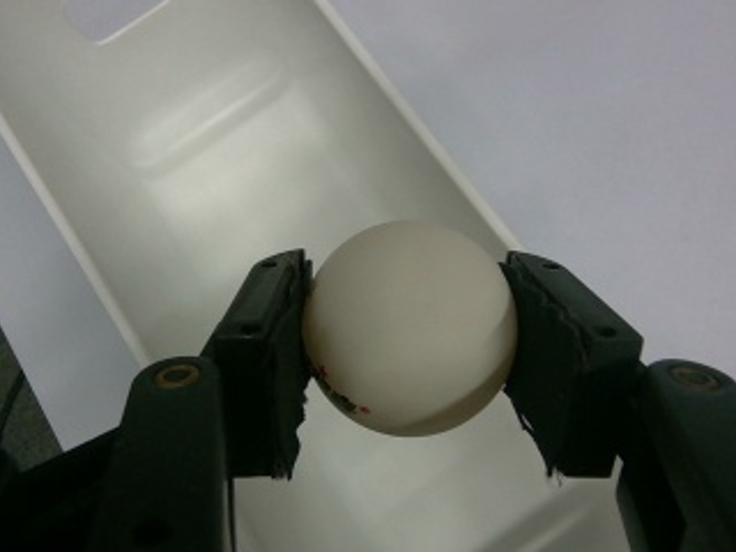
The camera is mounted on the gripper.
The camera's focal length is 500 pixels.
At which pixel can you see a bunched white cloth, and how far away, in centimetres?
This image doesn't seem to have a bunched white cloth in it.
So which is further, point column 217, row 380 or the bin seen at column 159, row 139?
The bin seen at column 159, row 139
